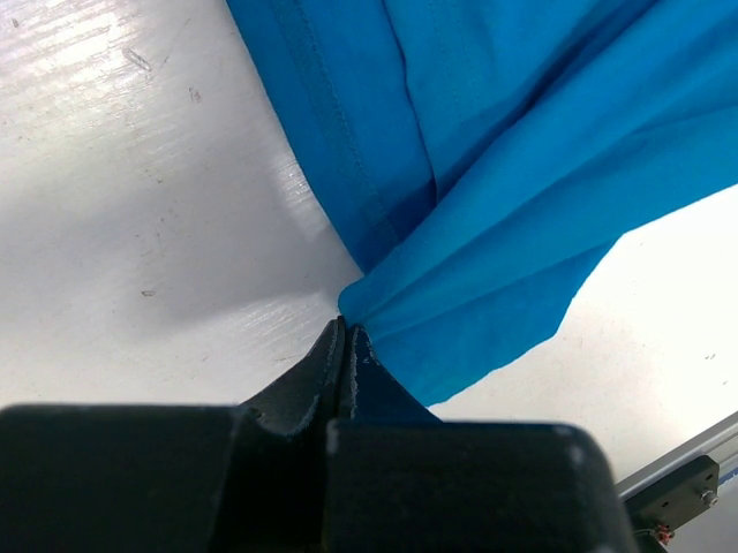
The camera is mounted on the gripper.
How much distance separates the camera from the spot at 524,529? Roughly is fine.
=> The spot at 524,529 lies at roughly 3 cm from the camera.
Can you measure the spot at 319,141 to the spot at 173,191? Roughly is fine.
=> Measured in 3D, the distance from the spot at 319,141 to the spot at 173,191 is 5 cm.
Calculate the distance from the spot at 524,529 to the spot at 532,105. Roughly is fine.
=> The vector from the spot at 524,529 to the spot at 532,105 has a length of 16 cm.
